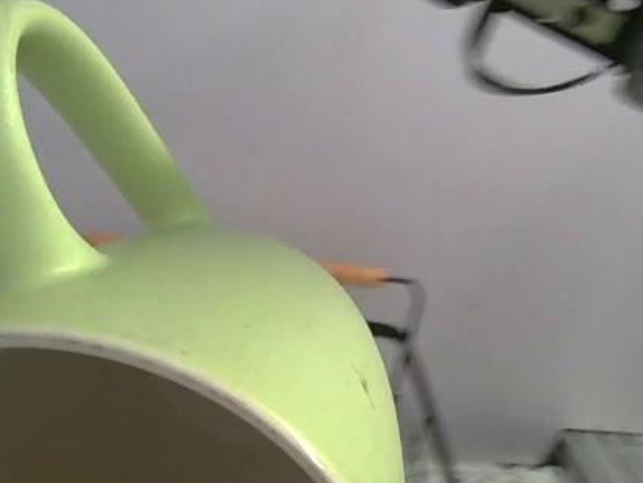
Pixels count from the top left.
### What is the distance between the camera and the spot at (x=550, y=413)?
Roughly 72.9 centimeters.

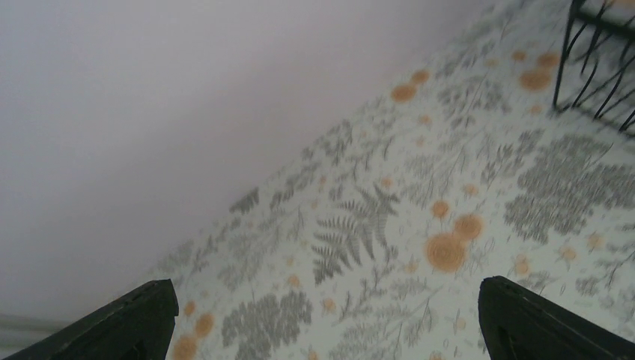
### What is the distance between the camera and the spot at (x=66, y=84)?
Roughly 31.0 centimeters.

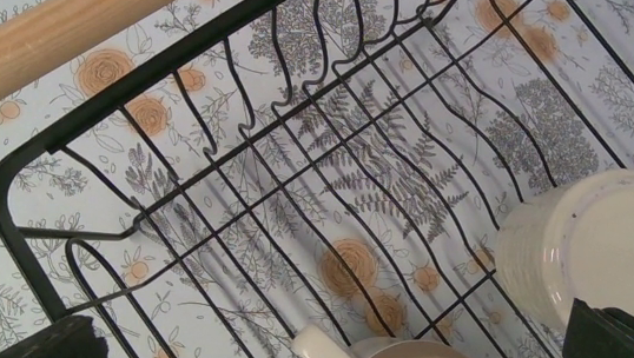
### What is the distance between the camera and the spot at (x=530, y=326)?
Roughly 35.9 centimeters.

